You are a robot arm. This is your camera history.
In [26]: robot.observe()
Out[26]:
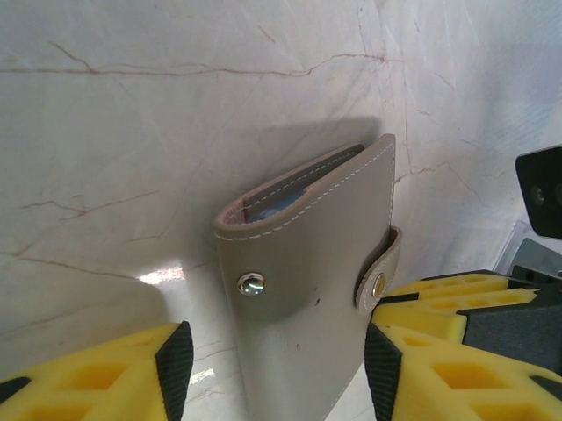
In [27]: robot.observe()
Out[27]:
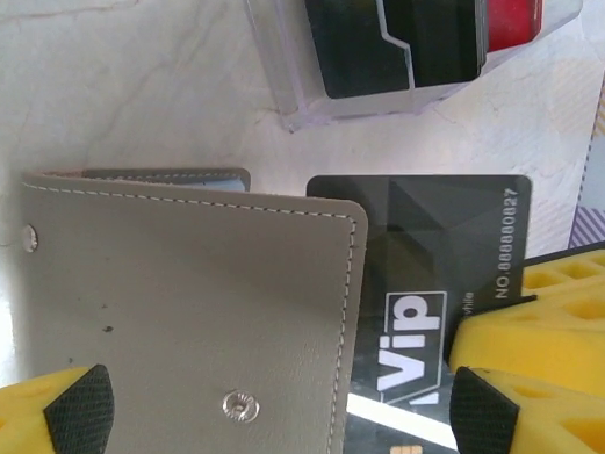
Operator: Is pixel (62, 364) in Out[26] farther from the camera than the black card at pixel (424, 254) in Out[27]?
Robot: no
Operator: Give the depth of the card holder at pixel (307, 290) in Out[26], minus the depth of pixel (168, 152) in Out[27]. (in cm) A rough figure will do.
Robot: -4 cm
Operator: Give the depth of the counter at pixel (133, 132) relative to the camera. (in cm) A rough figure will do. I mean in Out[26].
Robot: 8 cm
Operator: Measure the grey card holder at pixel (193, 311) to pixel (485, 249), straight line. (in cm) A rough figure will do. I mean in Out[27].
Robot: 7 cm
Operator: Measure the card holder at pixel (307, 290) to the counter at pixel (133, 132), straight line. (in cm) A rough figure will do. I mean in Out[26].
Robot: 6 cm
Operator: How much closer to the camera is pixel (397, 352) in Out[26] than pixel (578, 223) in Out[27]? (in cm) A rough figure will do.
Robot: 52 cm
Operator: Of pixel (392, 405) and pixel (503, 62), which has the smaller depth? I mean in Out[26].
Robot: pixel (392, 405)
